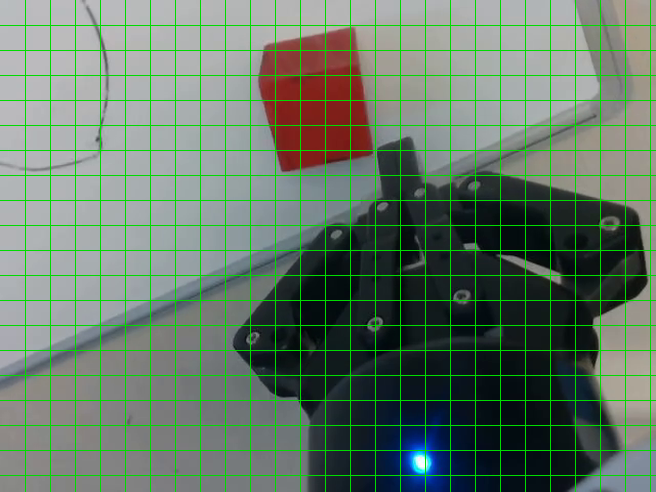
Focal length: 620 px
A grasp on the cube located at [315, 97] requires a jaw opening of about 5 cm.
